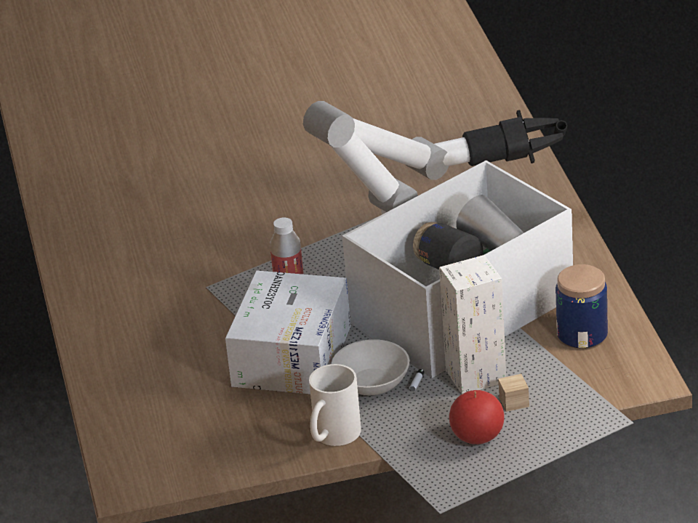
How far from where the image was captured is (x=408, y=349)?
12.852 feet

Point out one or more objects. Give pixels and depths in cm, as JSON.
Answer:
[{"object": "cup", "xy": [486, 223], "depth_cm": 395.1}, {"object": "box", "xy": [472, 324], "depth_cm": 379.0}]

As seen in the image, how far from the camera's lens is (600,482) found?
492.6cm

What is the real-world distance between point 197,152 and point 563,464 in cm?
103.8

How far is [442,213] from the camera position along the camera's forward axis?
405.6 centimetres

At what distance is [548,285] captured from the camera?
398.9 centimetres

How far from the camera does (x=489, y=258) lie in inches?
152.25

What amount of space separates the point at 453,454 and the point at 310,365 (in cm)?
27.0

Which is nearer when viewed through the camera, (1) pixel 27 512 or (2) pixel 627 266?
(1) pixel 27 512

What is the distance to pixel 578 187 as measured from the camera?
5774 millimetres

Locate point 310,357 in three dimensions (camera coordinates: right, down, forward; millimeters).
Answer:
(-58, 146, 3844)

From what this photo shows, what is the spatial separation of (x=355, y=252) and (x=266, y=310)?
16.5 cm

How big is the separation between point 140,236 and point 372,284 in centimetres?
53.3

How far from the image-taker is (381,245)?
3995 millimetres

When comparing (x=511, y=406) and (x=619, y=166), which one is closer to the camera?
(x=511, y=406)

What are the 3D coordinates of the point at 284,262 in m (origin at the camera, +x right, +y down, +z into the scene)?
(-0.104, 0.002, 4.068)

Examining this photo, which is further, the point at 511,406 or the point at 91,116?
the point at 91,116

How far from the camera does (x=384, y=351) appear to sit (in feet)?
12.864
